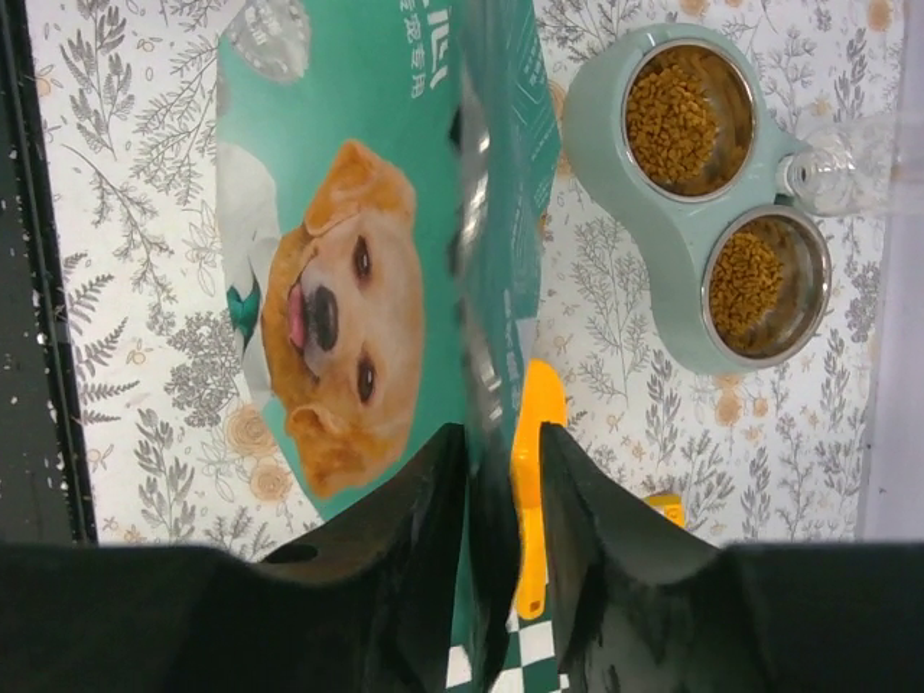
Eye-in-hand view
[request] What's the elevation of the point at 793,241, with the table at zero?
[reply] Measured up from the table, the point at 793,241 is at 3.9 cm.
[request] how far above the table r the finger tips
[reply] The tool tip's height over the table is 33.3 cm.
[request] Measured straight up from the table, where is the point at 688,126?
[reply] Relative to the table, the height of the point at 688,126 is 3.0 cm.
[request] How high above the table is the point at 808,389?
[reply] Measured up from the table, the point at 808,389 is at 0.0 cm.
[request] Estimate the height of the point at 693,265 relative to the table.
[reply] Measured up from the table, the point at 693,265 is at 5.2 cm.
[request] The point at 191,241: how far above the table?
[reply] The point at 191,241 is 0.0 cm above the table.
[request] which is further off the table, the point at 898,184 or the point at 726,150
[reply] The one that's higher is the point at 898,184.
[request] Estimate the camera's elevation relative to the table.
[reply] The camera is 46.9 cm above the table.
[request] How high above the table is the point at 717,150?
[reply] Measured up from the table, the point at 717,150 is at 3.0 cm.
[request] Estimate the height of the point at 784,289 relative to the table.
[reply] The point at 784,289 is 2.6 cm above the table.
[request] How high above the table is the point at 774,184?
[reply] The point at 774,184 is 5.1 cm above the table.
